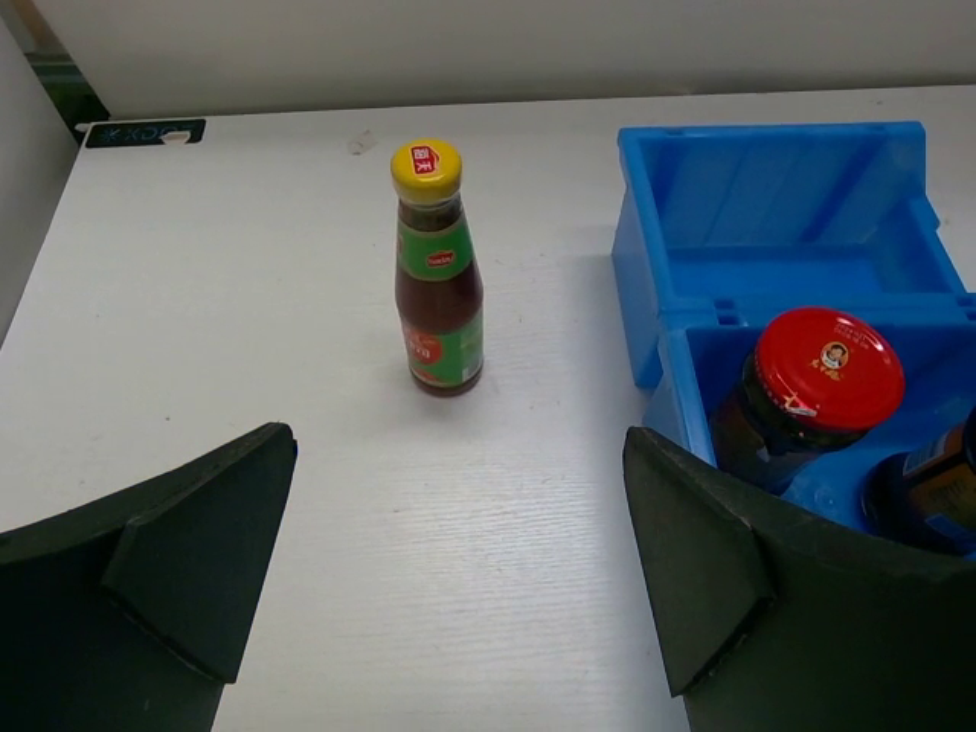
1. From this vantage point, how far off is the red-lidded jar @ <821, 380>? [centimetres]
about 27.1 centimetres
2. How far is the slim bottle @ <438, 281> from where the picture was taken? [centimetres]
about 31.8 centimetres
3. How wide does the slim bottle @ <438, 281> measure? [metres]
about 0.043 metres
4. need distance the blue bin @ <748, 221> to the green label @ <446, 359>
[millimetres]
about 267 millimetres
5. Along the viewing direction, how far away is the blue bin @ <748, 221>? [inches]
about 18.2 inches
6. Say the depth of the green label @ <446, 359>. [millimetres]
about 381 millimetres
